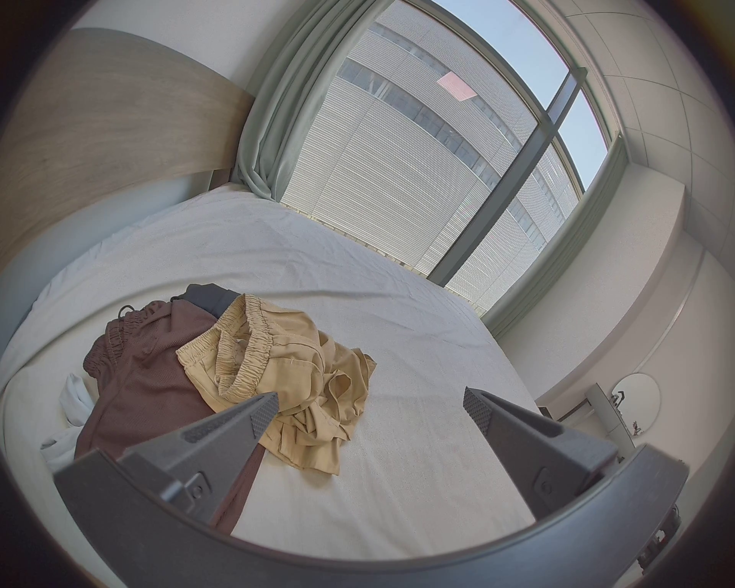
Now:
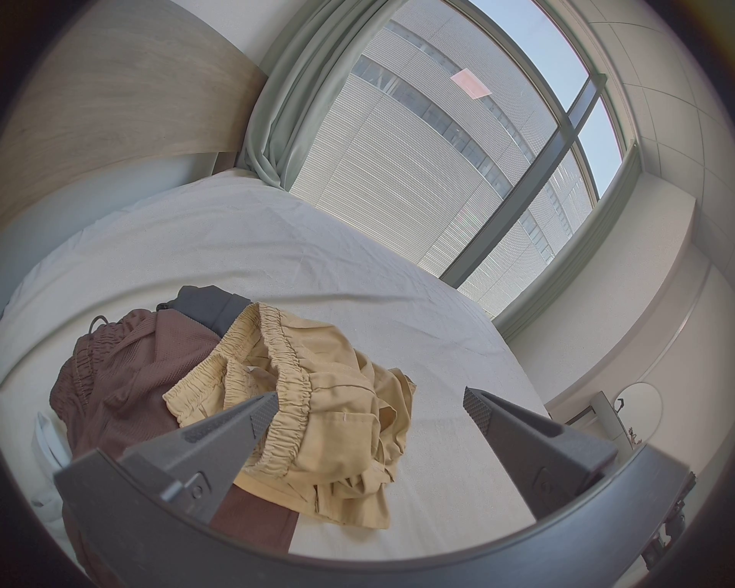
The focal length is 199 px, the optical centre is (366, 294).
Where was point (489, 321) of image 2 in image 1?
[475, 315]
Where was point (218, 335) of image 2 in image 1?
[216, 317]
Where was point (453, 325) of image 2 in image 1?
[431, 319]
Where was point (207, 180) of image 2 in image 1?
[205, 196]
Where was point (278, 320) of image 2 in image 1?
[259, 306]
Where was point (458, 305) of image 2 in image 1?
[441, 300]
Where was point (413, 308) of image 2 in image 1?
[390, 303]
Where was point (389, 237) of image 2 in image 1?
[376, 240]
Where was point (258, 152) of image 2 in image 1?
[249, 168]
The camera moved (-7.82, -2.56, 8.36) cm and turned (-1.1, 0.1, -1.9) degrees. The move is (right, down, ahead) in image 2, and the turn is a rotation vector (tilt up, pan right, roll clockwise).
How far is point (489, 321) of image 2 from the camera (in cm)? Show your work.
In image 1: (475, 315)
Lens distortion: too large to triangulate
Estimated depth ≈ 135.2 cm
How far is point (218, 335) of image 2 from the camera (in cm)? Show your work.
In image 1: (216, 317)
Lens distortion: too large to triangulate
Estimated depth ≈ 21.3 cm
